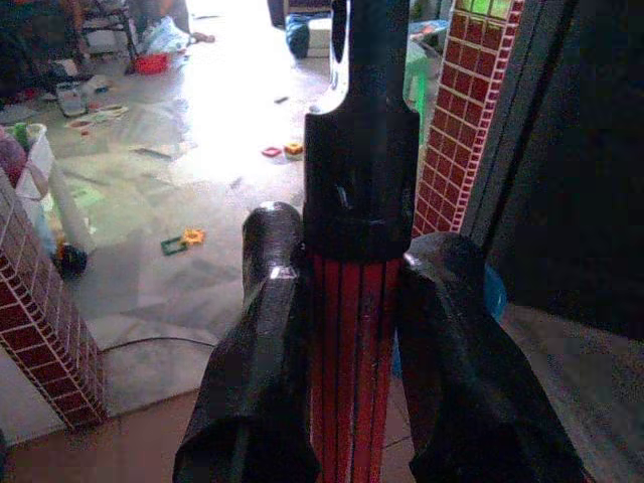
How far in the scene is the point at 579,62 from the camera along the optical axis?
2.549 feet

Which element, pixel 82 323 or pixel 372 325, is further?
pixel 82 323

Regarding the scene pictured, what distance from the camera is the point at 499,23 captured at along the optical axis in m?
0.75

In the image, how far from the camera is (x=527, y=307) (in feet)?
3.65

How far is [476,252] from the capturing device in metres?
0.11

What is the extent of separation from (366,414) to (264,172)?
63.58 inches

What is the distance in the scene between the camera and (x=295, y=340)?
0.212 ft

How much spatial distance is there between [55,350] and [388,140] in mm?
839

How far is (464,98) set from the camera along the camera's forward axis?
873 millimetres

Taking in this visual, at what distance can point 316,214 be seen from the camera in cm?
8.0

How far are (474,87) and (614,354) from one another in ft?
2.43

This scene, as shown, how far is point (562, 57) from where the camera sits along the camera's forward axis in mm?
782

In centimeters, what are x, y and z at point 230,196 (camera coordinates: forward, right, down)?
(153.2, -35.1, -15.3)

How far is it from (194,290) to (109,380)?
312 mm

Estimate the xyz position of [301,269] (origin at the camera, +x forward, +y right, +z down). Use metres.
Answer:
(0.084, -0.005, 0.006)

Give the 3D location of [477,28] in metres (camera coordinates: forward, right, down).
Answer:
(0.801, 0.298, -0.408)

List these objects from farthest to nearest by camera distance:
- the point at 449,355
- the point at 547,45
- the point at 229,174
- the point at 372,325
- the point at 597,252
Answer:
the point at 229,174 → the point at 597,252 → the point at 547,45 → the point at 372,325 → the point at 449,355

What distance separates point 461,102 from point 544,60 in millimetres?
168

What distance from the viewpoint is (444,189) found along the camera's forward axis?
3.277 ft

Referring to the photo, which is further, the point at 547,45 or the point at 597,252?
the point at 597,252

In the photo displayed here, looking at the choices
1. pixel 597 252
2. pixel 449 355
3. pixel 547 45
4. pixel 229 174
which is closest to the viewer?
pixel 449 355

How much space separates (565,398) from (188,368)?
2.821ft
